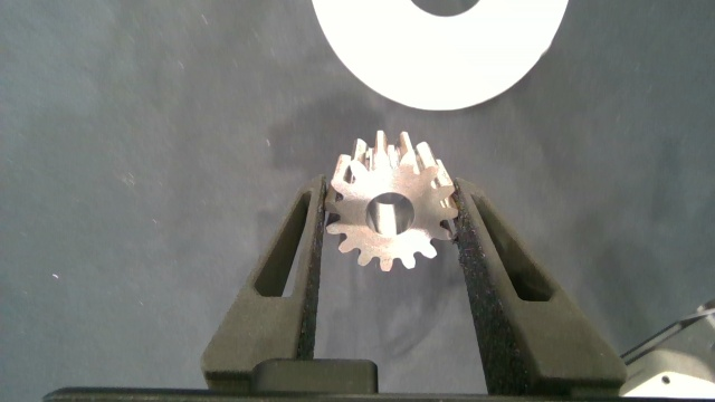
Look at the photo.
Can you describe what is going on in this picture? Two dark gripper fingers are holding a small metal gear with a round hole through its middle. Beyond it, a flat white ring-shaped object lies on a dark grey surface, and part of another pale object shows at the lower right edge.
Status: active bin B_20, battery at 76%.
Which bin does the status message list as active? The active bin is B_20.
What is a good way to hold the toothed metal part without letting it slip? Grip opposite sides firmly and evenly.
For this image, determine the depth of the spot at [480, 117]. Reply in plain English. The distance from the camera to the spot at [480, 117] is 207 millimeters.
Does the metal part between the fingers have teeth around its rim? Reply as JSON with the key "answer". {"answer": "yes"}
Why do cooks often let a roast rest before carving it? Resting helps the meat keep more of its juices when it is cut.
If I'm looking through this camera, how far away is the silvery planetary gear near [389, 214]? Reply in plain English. From the look of it, the silvery planetary gear near [389, 214] is 125 millimeters from the camera.
